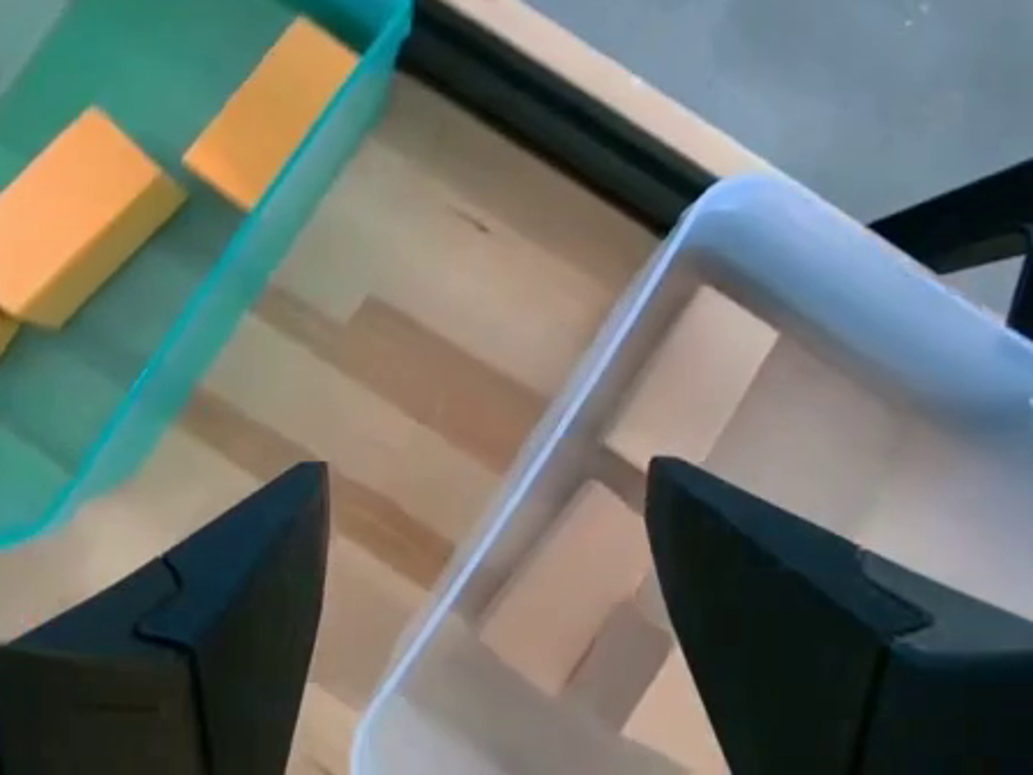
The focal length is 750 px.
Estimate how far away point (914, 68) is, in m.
1.20
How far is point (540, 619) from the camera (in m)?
0.24
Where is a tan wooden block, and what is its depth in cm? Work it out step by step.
Pixel: (577, 580)
Opposite edges: (510, 666), (633, 510)
Size in pixels = sqrt((633 - 510)**2 + (666 - 510)**2) = 199 px
Physical size ~ 6.5 cm
Depth = focal length * physical size / size in pixels = 750 * 6.5 / 199 = 24.5 cm
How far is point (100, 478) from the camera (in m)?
0.21
